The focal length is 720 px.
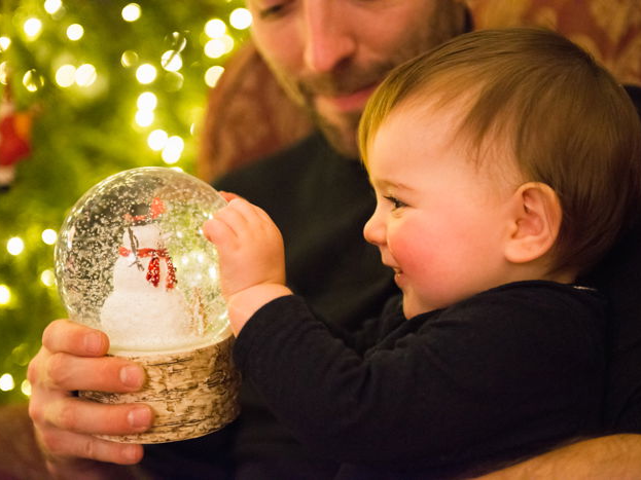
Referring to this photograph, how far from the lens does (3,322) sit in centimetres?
230

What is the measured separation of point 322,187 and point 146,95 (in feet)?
3.44

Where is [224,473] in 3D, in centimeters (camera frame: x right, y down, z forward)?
(-17, 41, 125)

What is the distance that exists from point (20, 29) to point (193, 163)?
27.8 inches

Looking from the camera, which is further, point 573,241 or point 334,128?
point 334,128

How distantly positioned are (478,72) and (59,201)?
1.66 metres

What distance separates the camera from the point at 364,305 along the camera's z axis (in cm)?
125

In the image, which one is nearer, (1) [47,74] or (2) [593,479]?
(2) [593,479]

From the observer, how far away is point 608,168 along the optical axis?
2.89 ft

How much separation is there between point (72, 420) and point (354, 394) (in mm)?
428

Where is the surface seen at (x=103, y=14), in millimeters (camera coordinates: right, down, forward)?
(-635, -659, 2097)

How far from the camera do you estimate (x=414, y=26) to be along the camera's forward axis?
1337mm

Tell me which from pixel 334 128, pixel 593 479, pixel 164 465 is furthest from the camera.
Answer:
pixel 334 128

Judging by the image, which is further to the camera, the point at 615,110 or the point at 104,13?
the point at 104,13

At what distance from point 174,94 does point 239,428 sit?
1.43m

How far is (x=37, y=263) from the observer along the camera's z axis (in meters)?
2.29

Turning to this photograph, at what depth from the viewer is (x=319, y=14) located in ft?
4.16

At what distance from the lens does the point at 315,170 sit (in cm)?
157

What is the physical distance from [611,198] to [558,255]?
0.10 m

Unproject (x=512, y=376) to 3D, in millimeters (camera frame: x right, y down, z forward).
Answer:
(214, 152, 798)

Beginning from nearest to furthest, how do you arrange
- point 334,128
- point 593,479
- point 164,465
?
point 593,479
point 164,465
point 334,128

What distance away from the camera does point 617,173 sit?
891 millimetres

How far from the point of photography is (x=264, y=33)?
1.48 metres
